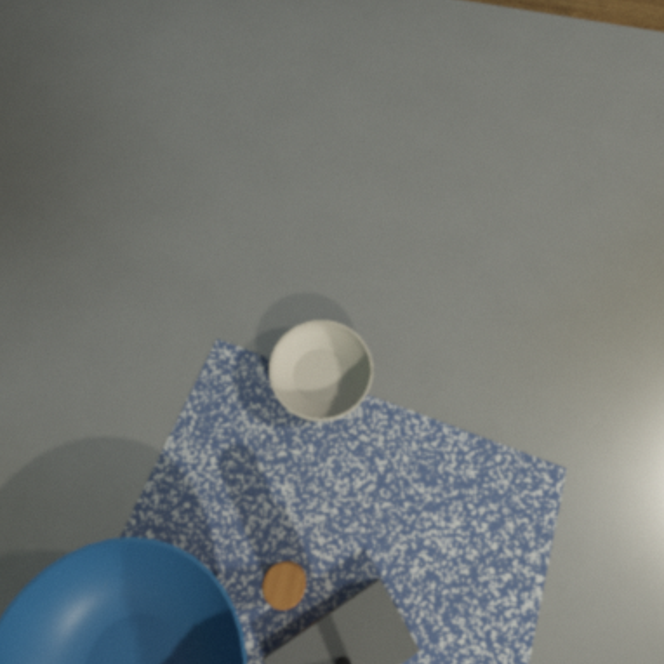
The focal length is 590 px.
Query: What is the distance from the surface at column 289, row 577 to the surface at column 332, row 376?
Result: roughly 7.7 inches
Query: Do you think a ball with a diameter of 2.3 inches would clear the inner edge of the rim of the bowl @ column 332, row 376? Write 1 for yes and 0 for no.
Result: 1
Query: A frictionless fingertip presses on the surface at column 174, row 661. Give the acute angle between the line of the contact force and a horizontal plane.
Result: roughly 90°
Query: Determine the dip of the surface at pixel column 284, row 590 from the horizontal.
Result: roughly 0°
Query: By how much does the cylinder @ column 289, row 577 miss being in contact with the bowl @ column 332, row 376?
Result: roughly 4.7 inches
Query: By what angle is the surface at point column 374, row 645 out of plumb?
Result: roughly 90°
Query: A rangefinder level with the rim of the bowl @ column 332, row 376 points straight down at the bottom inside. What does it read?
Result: roughly 0.9 inches
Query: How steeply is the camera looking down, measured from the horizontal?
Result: roughly 70°
